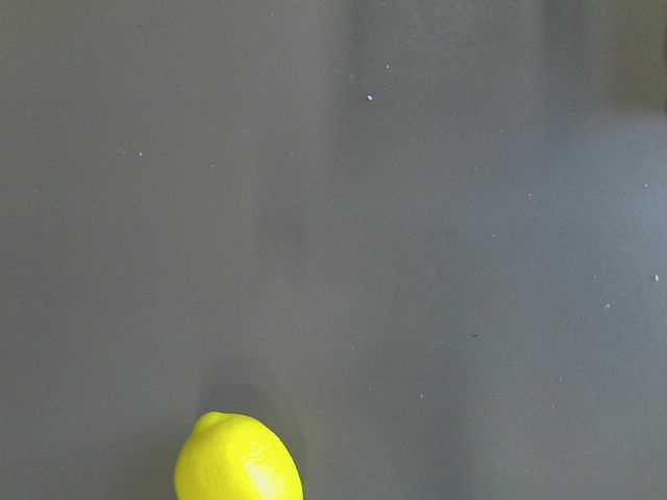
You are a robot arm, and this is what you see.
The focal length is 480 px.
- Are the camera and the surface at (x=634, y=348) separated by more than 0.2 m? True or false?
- true
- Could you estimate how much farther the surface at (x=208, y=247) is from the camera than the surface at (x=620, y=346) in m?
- 0.046 m
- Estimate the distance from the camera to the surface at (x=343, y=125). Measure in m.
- 0.322 m
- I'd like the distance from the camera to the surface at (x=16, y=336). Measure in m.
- 0.355 m
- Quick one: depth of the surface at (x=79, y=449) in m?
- 0.342 m
